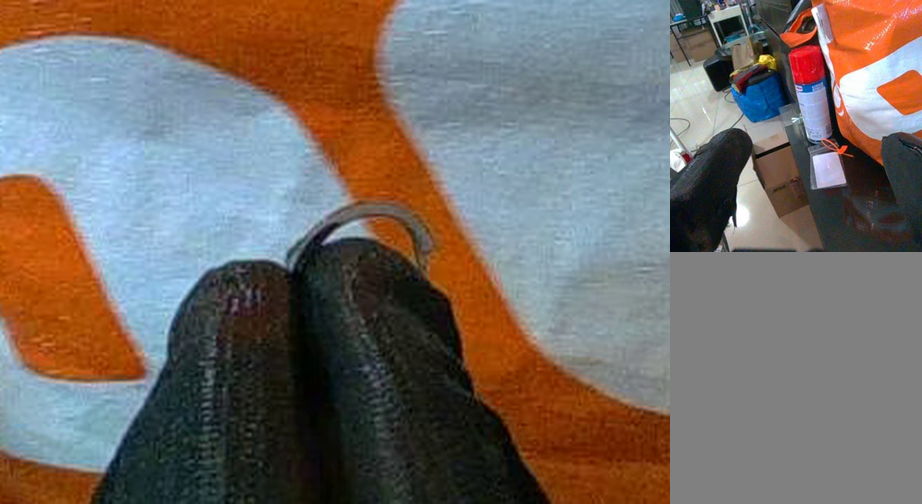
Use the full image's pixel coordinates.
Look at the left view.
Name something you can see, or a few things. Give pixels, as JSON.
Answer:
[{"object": "thin metal ring", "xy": [363, 226]}]

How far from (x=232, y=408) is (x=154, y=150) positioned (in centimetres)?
13.3

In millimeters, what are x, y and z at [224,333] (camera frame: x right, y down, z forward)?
(-10, 7, 76)

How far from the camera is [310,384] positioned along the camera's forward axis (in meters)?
0.078

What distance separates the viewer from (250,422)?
0.218 feet

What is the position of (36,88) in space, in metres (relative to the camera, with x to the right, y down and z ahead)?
(-0.068, -0.037, 0.196)

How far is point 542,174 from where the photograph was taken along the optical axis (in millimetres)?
175

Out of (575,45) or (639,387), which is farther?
(639,387)

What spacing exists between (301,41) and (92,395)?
0.369 ft

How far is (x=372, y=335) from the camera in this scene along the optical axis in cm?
7.7

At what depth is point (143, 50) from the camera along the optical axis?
0.181 m

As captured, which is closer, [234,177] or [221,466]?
[221,466]

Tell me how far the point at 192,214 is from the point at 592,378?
9.1 centimetres

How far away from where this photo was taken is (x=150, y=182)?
0.196m

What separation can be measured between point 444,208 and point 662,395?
0.062 meters

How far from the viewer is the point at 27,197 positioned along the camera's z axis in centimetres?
21.1

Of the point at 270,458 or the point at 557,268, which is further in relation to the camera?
the point at 557,268

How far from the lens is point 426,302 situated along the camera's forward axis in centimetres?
8.9
